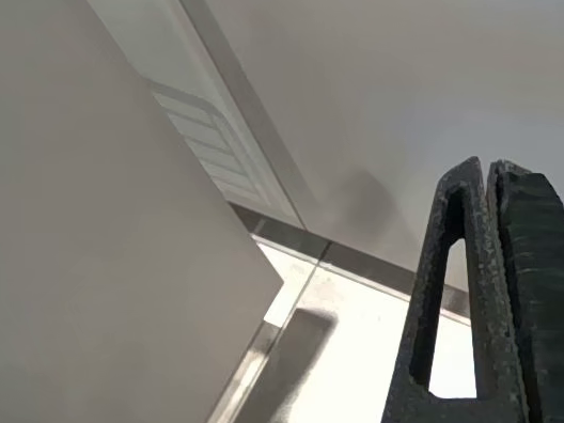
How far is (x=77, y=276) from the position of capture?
1.736 feet

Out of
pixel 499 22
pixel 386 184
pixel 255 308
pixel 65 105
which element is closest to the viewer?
pixel 499 22

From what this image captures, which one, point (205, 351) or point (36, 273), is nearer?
point (36, 273)

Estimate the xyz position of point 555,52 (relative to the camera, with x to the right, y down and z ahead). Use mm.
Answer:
(149, -87, 355)

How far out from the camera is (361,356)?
838 millimetres

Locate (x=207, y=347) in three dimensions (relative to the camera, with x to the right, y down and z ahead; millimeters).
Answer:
(-71, 140, 737)

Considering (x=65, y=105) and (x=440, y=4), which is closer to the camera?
(x=440, y=4)

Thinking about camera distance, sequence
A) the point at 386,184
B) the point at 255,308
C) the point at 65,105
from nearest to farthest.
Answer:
the point at 65,105 < the point at 386,184 < the point at 255,308

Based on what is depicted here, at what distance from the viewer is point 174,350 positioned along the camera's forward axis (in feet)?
2.230

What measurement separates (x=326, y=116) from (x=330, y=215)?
0.195 metres

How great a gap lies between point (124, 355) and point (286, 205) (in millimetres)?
250

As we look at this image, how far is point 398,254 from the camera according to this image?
2.398 feet

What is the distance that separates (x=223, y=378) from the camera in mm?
794

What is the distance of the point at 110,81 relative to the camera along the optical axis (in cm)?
49.6

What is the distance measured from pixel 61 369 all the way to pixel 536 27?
16.37 inches

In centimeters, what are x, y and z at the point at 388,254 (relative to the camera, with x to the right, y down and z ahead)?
(11.6, 4.7, 74.3)

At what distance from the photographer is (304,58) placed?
49.6cm

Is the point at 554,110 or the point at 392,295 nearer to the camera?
the point at 554,110

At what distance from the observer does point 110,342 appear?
59.0 cm

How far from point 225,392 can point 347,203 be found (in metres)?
0.325

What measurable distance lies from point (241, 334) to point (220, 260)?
132 mm

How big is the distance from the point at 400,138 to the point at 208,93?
19.2 cm

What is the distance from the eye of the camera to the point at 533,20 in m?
0.344
